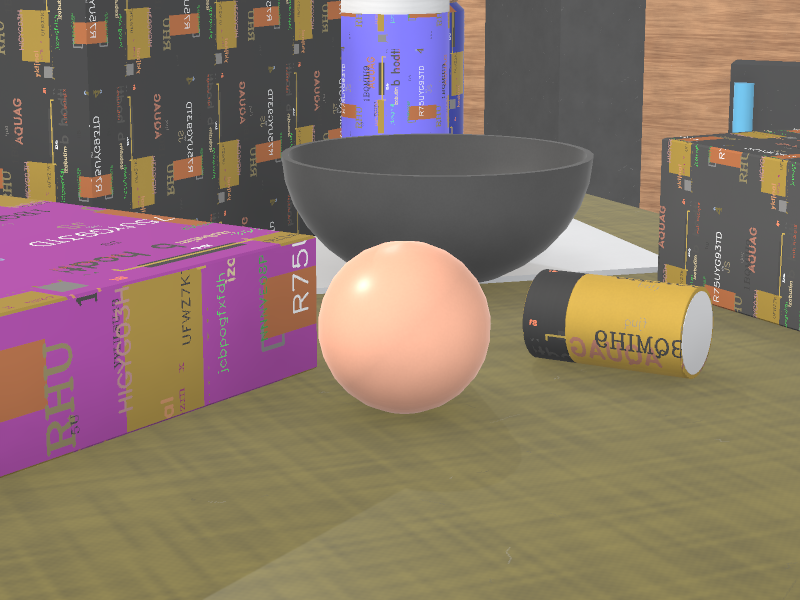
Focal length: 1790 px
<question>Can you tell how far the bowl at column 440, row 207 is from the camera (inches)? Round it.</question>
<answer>29</answer>
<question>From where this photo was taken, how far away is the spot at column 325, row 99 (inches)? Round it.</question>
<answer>35</answer>
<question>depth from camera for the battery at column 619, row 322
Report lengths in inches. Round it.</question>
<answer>25</answer>
